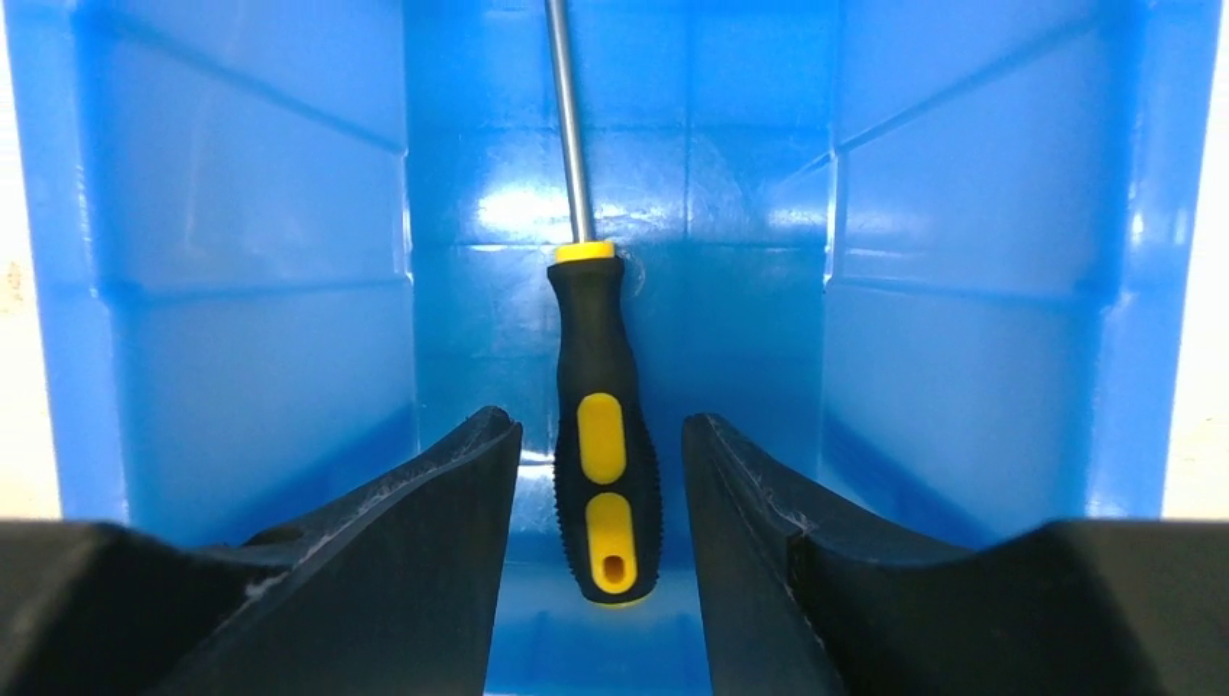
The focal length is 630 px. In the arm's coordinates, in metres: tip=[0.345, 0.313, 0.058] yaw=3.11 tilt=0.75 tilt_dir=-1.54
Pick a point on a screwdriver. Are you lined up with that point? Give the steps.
Screwdriver: pixel (607, 486)
Spot straight below the gripper: (601, 409)
Gap right in the image ≈ 0.002 m
Gap up in the image ≈ -0.020 m
Image right, in the arm's axes = (cos(yaw), sin(yaw)) = (cos(3.11), sin(3.11)) = (-1.000, 0.032)
Image up, in the arm's axes = (-sin(yaw), cos(yaw)) = (-0.032, -1.000)
Move = gap right × image right + gap up × image up = 0.002 × (-1.000, 0.032) + (-0.020) × (-0.032, -1.000) = (-0.001, 0.020) m
Goal = tip + move = (0.345, 0.313) + (-0.001, 0.020) = (0.344, 0.333) m
Length of the move = √((-0.001)² + 0.020²) = 0.02002 m
Lined up (within 0.02 m)? 0.02002 ≥ 0.02, so no
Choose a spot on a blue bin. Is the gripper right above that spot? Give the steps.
Blue bin: pixel (893, 173)
Spot straight below the gripper: (601, 409)
Gap right in the image ≈ 0.069 m
Gap up in the image ≈ 0.059 m
Image right, in the arm's axes = (cos(yaw), sin(yaw)) = (cos(3.11), sin(3.11)) = (-1.000, 0.032)
Image up, in the arm's axes = (-sin(yaw), cos(yaw)) = (-0.032, -1.000)
Move = gap right × image right + gap up × image up = 0.069 × (-1.000, 0.032) + 0.059 × (-0.032, -1.000) = (-0.071, -0.057) m
Goal = tip + move = (0.345, 0.313) + (-0.071, -0.057) = (0.274, 0.256) m
Length of the move = √((-0.071)² + (-0.057)²) = 0.091 m
Lined up (within 0.02 m)? 0.091 ≥ 0.02, so no
